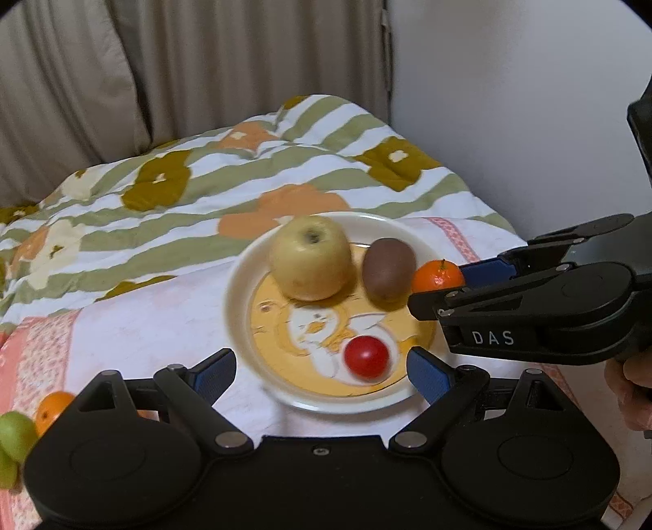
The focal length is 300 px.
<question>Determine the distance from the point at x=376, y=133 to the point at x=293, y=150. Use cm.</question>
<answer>28.2 cm.</answer>
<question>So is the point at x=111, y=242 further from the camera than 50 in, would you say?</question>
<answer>No.</answer>
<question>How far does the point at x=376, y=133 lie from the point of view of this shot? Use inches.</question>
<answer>33.5 in.</answer>
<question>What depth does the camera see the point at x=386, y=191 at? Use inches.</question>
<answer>27.0 in.</answer>
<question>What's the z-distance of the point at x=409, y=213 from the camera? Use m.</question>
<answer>0.613 m.</answer>
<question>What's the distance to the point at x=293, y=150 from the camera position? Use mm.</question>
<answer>761 mm.</answer>
